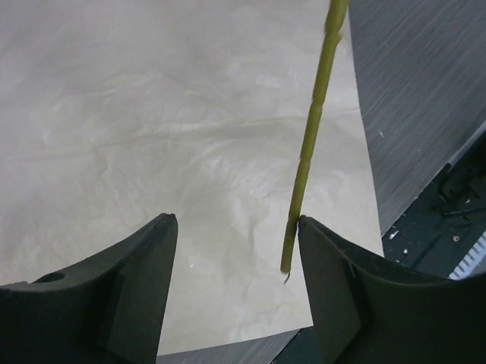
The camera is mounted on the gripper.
Operator: how much further does the gripper need to advance to be level with the paper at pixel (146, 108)
Report lengths in m. Leave out the unit.
Robot: 0.223
Operator: For the paper, what's the left/right correction for the gripper (m)?
Robot: left: 0.114
